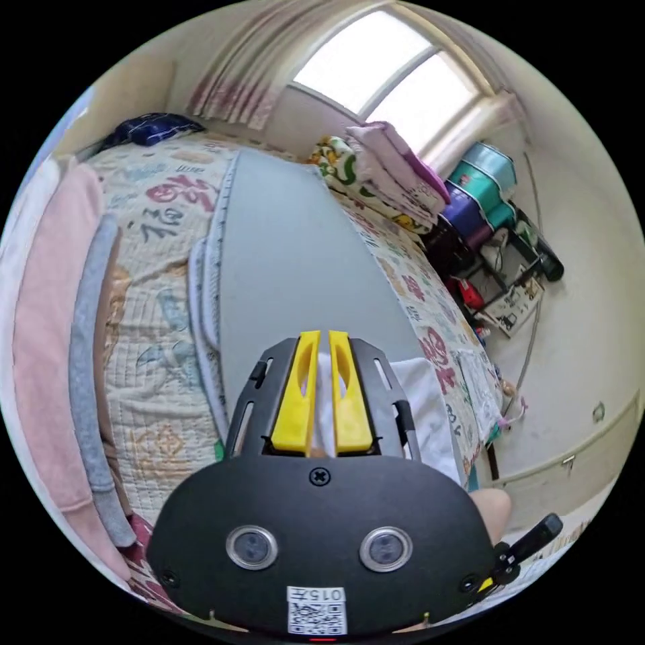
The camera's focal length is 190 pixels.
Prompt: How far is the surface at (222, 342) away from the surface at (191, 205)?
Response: Around 37.1 centimetres.

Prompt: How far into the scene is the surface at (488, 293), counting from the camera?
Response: Approximately 175.3 centimetres.

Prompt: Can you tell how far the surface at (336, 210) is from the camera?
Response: Around 71.9 centimetres.

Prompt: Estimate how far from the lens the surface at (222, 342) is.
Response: Depth: 21.8 centimetres.

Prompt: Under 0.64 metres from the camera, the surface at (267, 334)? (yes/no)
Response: Yes.

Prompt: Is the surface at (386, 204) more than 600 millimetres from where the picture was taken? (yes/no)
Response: Yes.

